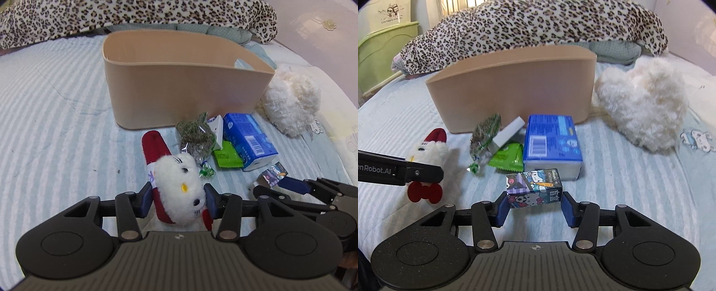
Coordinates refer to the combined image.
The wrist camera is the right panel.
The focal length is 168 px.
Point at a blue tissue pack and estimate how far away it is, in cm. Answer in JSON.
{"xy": [552, 143], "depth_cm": 19.9}
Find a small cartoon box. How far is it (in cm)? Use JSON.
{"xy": [534, 188], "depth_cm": 13.0}
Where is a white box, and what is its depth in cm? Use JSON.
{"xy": [507, 134], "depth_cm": 22.9}
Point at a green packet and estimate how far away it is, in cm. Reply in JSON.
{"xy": [507, 159], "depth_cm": 21.4}
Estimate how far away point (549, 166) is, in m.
0.19
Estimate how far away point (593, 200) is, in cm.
18.1
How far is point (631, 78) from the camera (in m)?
0.21
